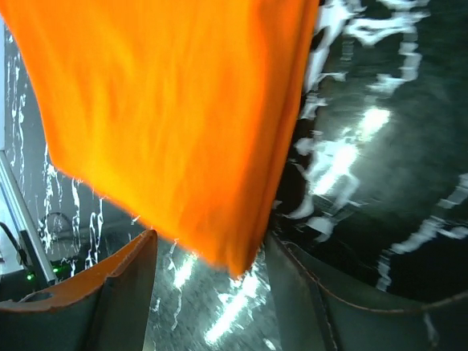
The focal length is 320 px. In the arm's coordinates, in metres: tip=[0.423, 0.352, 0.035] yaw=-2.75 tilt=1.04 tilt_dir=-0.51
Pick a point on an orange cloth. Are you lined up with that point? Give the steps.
Orange cloth: at (168, 98)
Spot straight below the gripper: (222, 234)
Offset right in the picture ≈ -0.035 m
Offset up in the picture ≈ 0.069 m
Picture right, in the arm's axes = (cos(yaw), sin(yaw)) = (cos(-2.75), sin(-2.75)) = (-0.924, -0.382)
Picture up, in the arm's axes = (-sin(yaw), cos(yaw)) = (0.382, -0.924)
Move = offset right × picture right + offset up × picture up = -0.035 × (-0.924, -0.382) + 0.069 × (0.382, -0.924) = (0.059, -0.050) m
Target = tip + move = (0.423, 0.352) + (0.059, -0.050) = (0.482, 0.302) m
Distance to move = √(0.059² + (-0.050)²) = 0.077 m
Lined up (within 0.02 m)? 0.077 ≥ 0.02, so no
